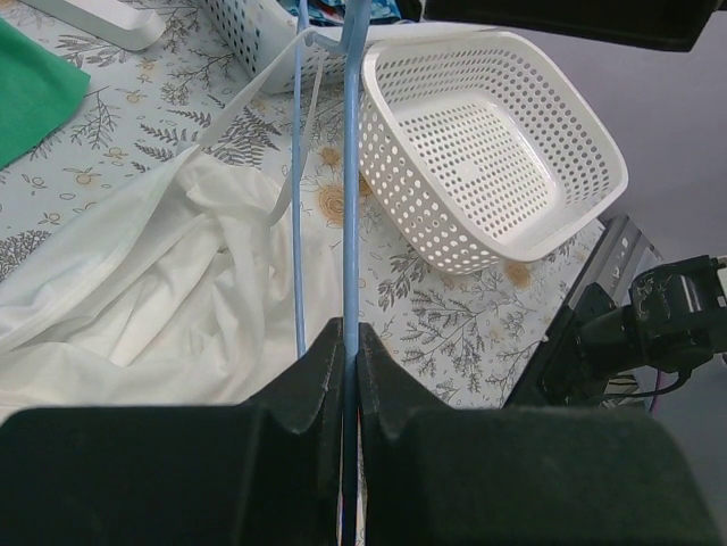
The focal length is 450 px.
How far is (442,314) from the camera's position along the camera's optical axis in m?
0.413

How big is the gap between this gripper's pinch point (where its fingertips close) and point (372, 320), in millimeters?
224

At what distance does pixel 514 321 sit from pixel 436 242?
0.136 metres

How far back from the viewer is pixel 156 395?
23.9cm

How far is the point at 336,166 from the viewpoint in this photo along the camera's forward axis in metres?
0.427

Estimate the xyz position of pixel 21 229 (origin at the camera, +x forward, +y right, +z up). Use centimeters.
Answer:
(27.4, -20.8, 3.0)

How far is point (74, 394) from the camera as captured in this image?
230 mm

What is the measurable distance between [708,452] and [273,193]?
585mm

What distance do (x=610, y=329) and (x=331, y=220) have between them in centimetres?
30.2

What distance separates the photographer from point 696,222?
24.47 inches

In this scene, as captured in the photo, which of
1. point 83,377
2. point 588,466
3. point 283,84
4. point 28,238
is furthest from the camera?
point 283,84

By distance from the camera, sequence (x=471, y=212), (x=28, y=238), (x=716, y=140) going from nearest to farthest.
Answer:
(x=28, y=238)
(x=471, y=212)
(x=716, y=140)

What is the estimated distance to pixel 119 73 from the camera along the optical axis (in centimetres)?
35.6

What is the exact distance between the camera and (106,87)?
1.131 feet

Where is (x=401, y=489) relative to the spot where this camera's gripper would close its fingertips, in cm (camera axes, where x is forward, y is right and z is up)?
(-11.1, 0.5, 0.0)

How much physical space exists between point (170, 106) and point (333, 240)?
174 millimetres

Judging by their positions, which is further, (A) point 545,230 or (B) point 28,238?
(A) point 545,230

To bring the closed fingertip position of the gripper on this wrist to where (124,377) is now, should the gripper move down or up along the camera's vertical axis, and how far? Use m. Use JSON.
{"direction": "down", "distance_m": 0.035}

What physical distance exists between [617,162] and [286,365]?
1.573 ft

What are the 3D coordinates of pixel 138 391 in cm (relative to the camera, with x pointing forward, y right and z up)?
(23.5, -11.5, -6.1)

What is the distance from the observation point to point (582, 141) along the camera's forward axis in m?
0.572

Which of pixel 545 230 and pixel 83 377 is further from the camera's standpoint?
pixel 545 230

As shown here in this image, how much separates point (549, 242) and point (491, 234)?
0.105 metres

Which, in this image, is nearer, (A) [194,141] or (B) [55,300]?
(B) [55,300]

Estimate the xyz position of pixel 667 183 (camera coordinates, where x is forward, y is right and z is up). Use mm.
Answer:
(618, 439, 131)

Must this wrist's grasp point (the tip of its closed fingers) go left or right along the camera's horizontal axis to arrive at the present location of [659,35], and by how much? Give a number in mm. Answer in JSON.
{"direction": "right", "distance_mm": 105}

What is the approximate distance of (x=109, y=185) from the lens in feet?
1.026
